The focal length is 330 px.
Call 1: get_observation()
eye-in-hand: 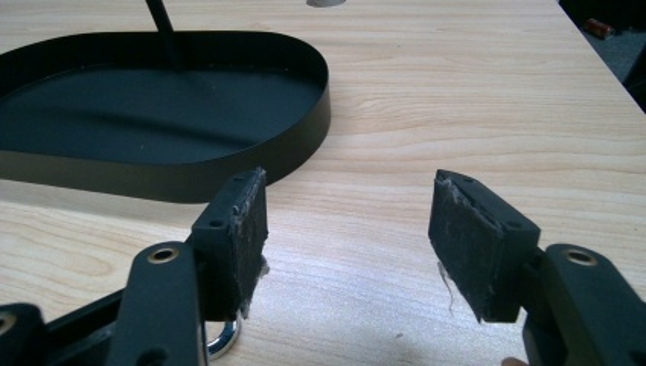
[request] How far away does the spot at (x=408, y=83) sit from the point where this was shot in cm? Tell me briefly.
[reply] 25.2 cm.
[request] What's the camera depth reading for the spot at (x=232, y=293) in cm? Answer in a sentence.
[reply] The spot at (x=232, y=293) sits about 7.3 cm away.
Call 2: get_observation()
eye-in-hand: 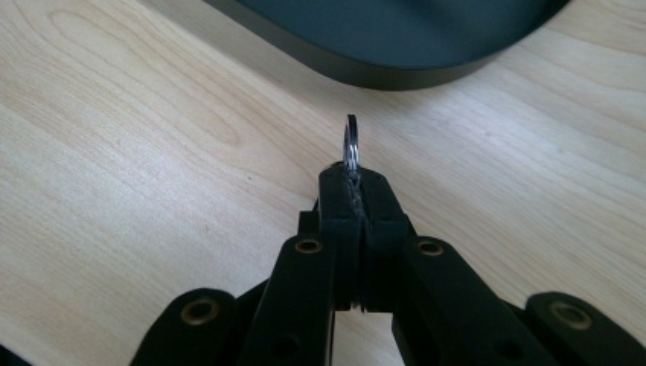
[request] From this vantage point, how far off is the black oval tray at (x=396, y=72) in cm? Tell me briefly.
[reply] 12.0 cm, roughly.
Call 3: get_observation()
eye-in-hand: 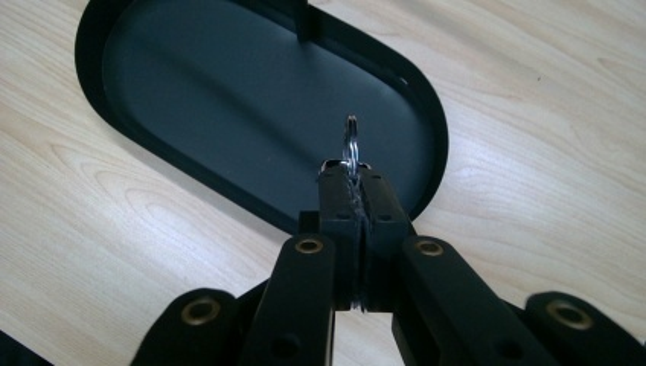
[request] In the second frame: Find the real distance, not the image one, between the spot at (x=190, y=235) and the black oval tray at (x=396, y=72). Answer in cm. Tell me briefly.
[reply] Somewhere around 11.0 cm.
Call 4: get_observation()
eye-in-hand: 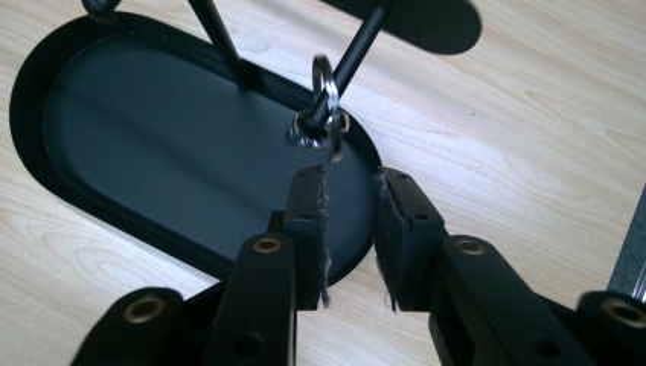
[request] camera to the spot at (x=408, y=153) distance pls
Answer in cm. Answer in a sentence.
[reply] The spot at (x=408, y=153) sits about 27.6 cm away.
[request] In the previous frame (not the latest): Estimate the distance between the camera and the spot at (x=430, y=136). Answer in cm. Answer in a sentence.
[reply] That's 26.0 cm.
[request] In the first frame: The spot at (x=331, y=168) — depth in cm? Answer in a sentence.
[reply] It's about 19.3 cm away.
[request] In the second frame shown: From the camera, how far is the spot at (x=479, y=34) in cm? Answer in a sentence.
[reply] The camera is 14.3 cm from the spot at (x=479, y=34).
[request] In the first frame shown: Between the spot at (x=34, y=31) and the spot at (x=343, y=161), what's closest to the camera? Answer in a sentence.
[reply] I'd say the spot at (x=343, y=161).
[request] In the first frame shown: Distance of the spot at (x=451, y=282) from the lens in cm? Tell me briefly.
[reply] Somewhere near 13.9 cm.
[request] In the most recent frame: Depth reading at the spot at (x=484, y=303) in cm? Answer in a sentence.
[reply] I'd estimate 5.6 cm.
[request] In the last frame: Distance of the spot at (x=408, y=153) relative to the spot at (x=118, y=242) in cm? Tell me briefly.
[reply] About 24.8 cm apart.
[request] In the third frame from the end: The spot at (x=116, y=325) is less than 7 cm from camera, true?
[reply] No
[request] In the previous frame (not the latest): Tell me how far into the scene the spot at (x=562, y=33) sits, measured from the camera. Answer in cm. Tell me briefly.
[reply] 27.1 cm.
